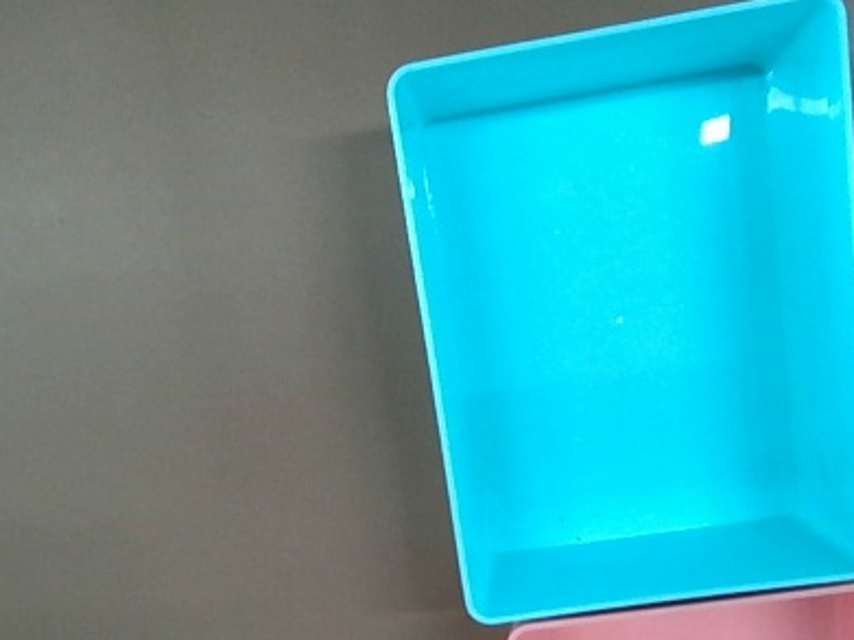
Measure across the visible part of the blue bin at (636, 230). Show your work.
Real size ~ 32.3 cm
Edge pixels: (613, 26), (682, 599)
Size in the image = sqrt((682 - 613)**2 + (599 - 26)**2) = 577 px
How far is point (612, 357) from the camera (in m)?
0.57
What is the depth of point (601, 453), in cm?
58.3
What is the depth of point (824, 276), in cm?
49.1
